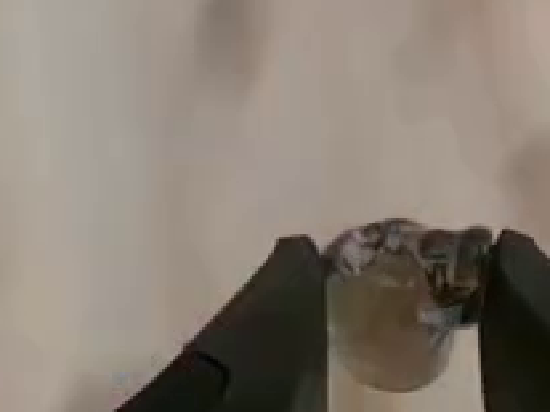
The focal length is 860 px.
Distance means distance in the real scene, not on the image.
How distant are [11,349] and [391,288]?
0.571 ft

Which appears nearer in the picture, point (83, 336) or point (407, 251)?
point (407, 251)

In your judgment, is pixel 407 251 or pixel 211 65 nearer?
pixel 407 251

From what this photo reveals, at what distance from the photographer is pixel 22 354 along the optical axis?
25.3 cm

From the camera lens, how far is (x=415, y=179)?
262 millimetres

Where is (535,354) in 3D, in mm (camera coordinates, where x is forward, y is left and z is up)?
(81, -25, -14)

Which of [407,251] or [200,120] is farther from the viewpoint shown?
[200,120]

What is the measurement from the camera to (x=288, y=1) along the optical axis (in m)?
0.27

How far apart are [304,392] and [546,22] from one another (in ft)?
0.76

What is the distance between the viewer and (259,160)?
263 millimetres

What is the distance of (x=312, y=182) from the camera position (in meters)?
0.26

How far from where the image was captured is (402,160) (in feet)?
0.86

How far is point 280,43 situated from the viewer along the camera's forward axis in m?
0.27

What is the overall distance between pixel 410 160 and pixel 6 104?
0.409 feet

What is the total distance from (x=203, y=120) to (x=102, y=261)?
51 millimetres

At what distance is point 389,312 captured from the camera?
10.8 centimetres

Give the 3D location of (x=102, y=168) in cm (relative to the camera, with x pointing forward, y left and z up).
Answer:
(26.3, 5.1, 1.2)

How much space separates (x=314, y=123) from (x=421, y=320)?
16.2 centimetres

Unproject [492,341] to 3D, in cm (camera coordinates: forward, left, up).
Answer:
(9.5, -2.4, -1.5)

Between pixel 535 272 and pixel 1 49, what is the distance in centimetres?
21.7

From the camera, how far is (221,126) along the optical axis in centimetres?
26.5
